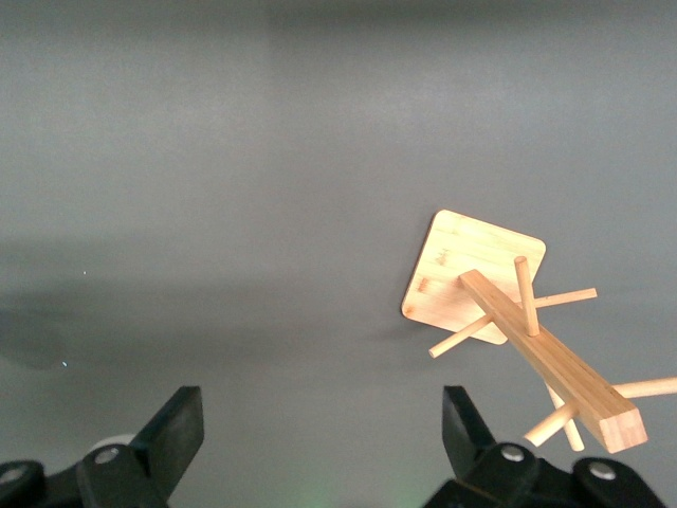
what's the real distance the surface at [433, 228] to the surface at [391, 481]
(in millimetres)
416 mm
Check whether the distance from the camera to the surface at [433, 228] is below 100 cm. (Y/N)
Y
